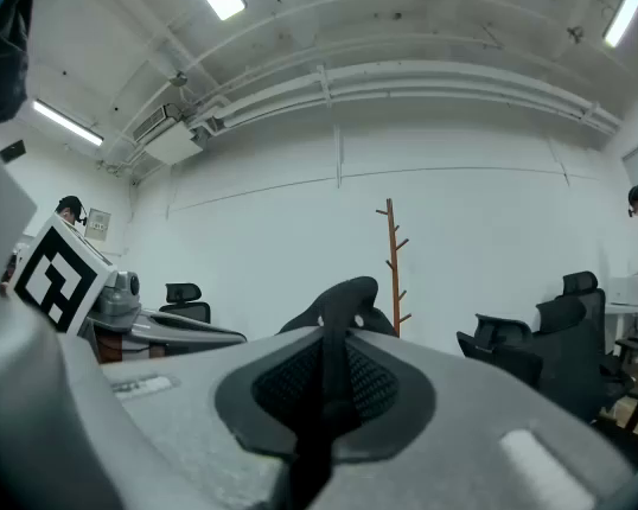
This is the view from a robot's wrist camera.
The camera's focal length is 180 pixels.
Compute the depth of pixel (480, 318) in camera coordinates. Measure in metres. 0.683m
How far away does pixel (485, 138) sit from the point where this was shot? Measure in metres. 1.041m
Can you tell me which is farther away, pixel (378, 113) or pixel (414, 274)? pixel (378, 113)
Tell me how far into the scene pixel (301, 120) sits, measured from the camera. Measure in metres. 1.656m
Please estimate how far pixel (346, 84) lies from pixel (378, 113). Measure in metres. 0.517m
